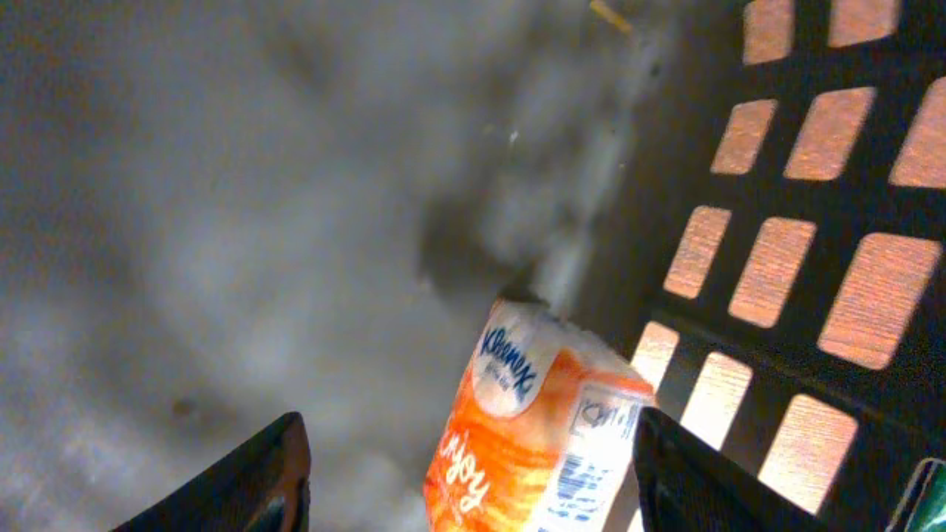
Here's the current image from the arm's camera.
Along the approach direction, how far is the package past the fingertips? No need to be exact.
14 mm
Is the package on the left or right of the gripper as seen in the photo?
Right
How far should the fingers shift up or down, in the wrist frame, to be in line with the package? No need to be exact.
20 mm down
